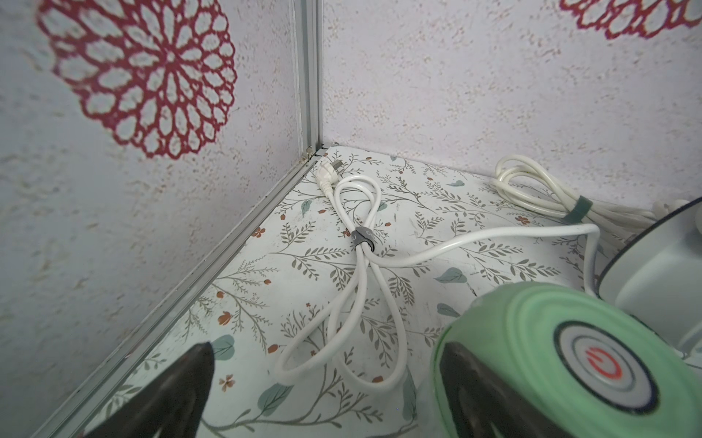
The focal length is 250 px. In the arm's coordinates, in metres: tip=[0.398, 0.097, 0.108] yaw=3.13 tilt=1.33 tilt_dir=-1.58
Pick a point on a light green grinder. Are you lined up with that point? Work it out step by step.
Light green grinder: pixel (550, 364)
Spot straight below the gripper: (336, 423)
Offset right in the picture ≈ 0.071 m
Offset up in the picture ≈ -0.008 m (measured in the arm's xy plane; from this camera angle, the point appears above the landing spot)
Picture right, in the arm's axes = (cos(yaw), sin(yaw)) = (cos(3.13), sin(3.13)) = (-1.000, 0.012)
Picture up, in the arm's axes = (-sin(yaw), cos(yaw)) = (-0.012, -1.000)
Move = offset right · picture right + offset up · picture up = 0.071 · (-1.000, 0.012) + (-0.008) · (-0.012, -1.000) = (-0.071, 0.009) m
New position = tip + move = (0.398, 0.097) + (-0.071, 0.009) = (0.327, 0.106) m
Length of the move = √((-0.071)² + 0.009²) = 0.072 m
Lined up (within 0.02 m)? 0.072 ≥ 0.02, so no
